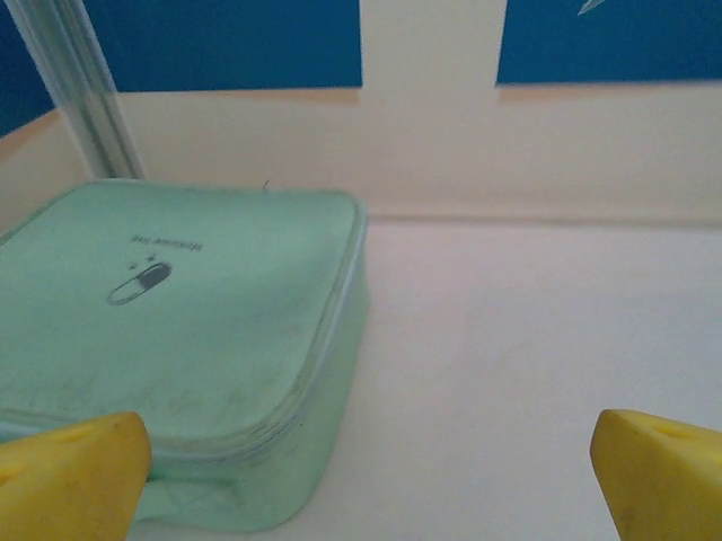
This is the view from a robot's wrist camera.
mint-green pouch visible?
yes
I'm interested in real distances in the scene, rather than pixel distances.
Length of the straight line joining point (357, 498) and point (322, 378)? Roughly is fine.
8 cm
